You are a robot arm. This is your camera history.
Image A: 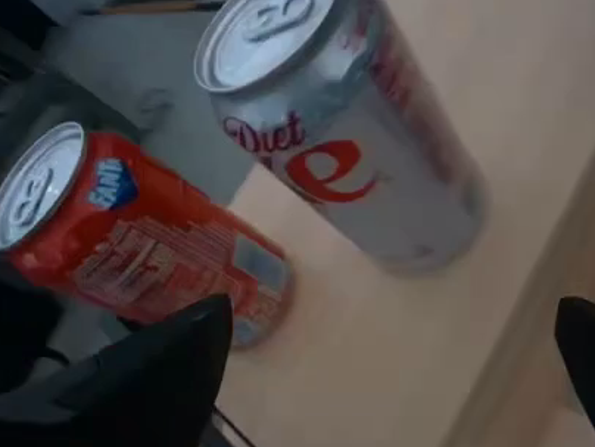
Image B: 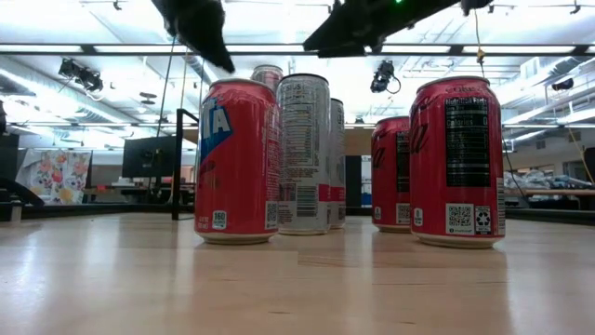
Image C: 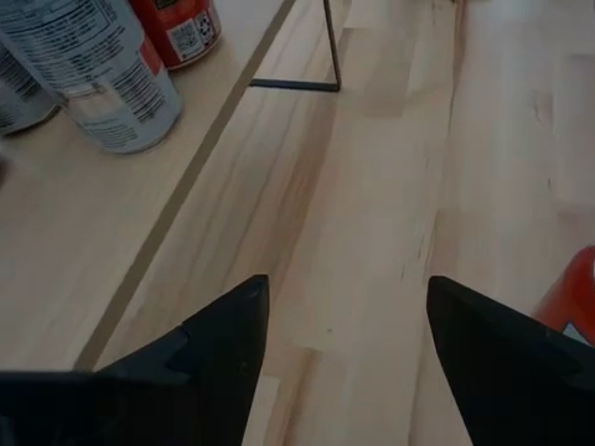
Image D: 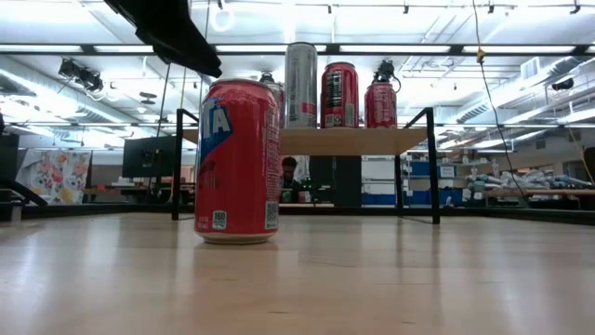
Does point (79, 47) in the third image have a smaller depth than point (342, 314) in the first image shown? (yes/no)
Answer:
Yes
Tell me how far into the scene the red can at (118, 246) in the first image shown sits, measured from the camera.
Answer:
~178mm
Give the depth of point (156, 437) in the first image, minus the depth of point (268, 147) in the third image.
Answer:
-339mm
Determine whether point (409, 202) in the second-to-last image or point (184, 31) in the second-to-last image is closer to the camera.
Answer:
Point (184, 31) in the second-to-last image
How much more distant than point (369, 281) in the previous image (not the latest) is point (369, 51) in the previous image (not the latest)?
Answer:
~153mm
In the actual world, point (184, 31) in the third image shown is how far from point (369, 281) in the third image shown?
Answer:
~214mm
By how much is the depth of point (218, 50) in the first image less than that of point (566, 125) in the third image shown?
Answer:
201mm
